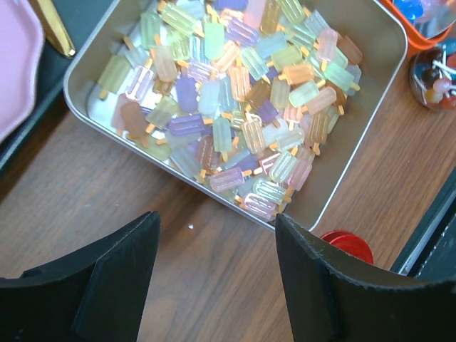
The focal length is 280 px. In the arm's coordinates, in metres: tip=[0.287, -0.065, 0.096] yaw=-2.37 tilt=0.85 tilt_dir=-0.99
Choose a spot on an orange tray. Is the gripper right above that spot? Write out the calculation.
Orange tray: at (418, 43)
Going straight down, the gripper lands at: (199, 201)
Offset right in the image ≈ 0.166 m
Offset up in the image ≈ 0.126 m
Image right, in the arm's axes = (cos(yaw), sin(yaw)) = (cos(-2.37), sin(-2.37)) = (-0.717, -0.697)
Image up, in the arm's axes = (-sin(yaw), cos(yaw)) = (0.697, -0.717)
Move = offset right × image right + offset up × image up = 0.166 × (-0.717, -0.697) + 0.126 × (0.697, -0.717) = (-0.031, -0.206) m
Target = tip + move = (0.287, -0.065) + (-0.031, -0.206) = (0.256, -0.271) m
Distance to move = √((-0.031)² + (-0.206)²) = 0.208 m
Lined up (within 0.02 m)? 0.208 ≥ 0.02, so no
